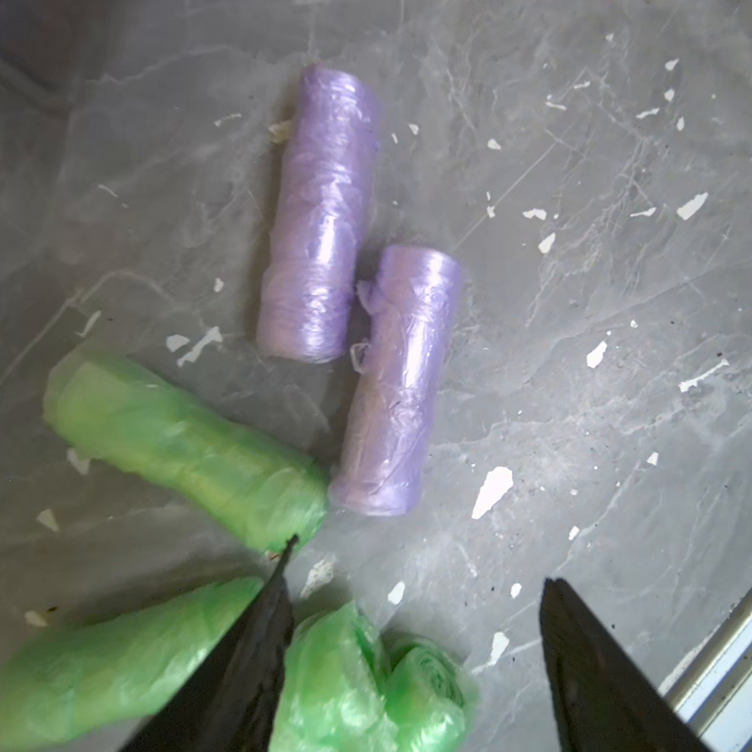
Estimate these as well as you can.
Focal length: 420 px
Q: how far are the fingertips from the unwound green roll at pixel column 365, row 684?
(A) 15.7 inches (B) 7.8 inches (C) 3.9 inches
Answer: C
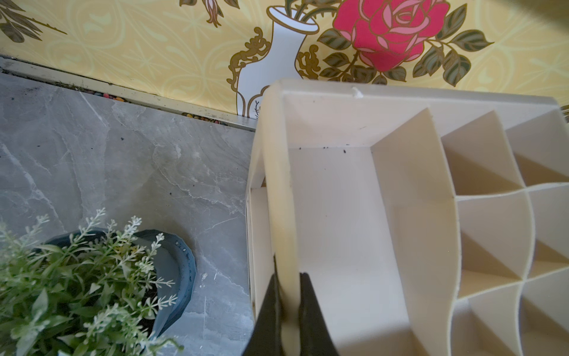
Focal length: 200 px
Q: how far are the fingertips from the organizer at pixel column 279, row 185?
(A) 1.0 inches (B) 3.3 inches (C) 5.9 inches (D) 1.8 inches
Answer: D
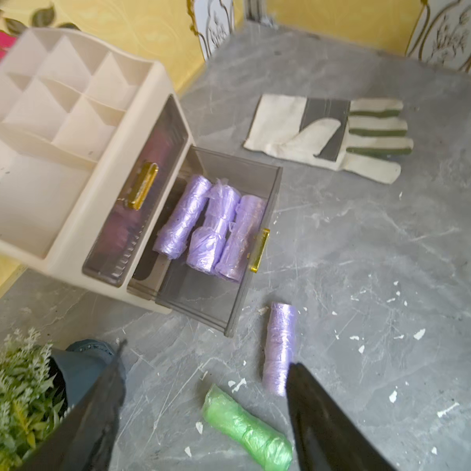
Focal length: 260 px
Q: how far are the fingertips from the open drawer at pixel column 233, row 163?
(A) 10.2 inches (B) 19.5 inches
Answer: A
